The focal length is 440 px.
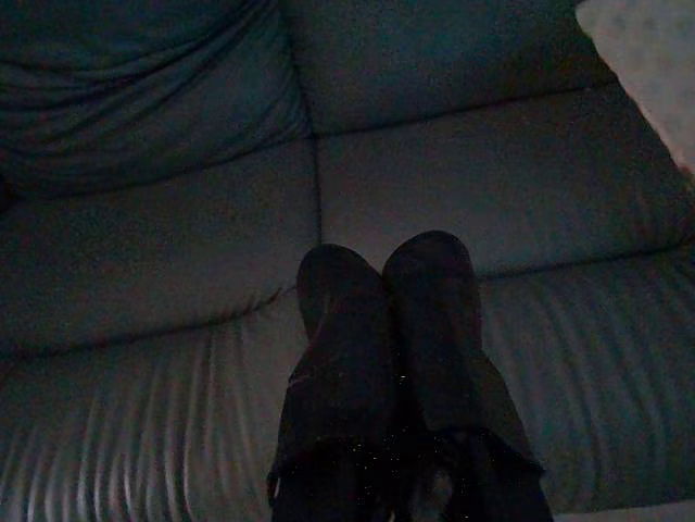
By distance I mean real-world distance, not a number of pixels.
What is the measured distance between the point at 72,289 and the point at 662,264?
0.68 meters

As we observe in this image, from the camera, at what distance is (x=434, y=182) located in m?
0.56

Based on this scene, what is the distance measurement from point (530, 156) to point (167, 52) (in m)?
0.49

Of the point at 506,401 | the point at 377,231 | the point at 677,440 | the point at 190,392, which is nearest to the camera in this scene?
the point at 506,401

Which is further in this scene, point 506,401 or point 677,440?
point 677,440

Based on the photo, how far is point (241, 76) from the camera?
2.034 ft

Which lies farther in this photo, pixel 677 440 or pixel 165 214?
pixel 165 214

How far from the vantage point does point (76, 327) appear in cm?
52.8

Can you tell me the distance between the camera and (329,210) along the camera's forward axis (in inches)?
22.75

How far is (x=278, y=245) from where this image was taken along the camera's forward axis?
0.55 meters

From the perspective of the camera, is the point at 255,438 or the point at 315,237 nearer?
the point at 255,438

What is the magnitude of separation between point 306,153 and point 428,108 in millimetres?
190

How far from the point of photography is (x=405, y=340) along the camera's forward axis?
68 mm

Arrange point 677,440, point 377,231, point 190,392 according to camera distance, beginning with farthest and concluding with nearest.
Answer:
point 377,231
point 190,392
point 677,440

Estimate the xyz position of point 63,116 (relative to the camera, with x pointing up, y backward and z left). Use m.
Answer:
(0.199, -0.598, 0.397)

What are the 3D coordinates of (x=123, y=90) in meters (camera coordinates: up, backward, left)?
(0.231, -0.590, 0.310)

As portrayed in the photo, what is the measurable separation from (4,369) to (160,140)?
1.141ft

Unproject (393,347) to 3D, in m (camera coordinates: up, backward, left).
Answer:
(-0.013, -0.070, -0.006)

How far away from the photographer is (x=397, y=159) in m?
0.60

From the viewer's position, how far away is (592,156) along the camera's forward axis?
0.53m

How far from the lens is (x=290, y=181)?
62.0cm

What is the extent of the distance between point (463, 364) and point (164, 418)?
448 millimetres

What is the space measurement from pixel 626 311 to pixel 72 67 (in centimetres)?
70.2
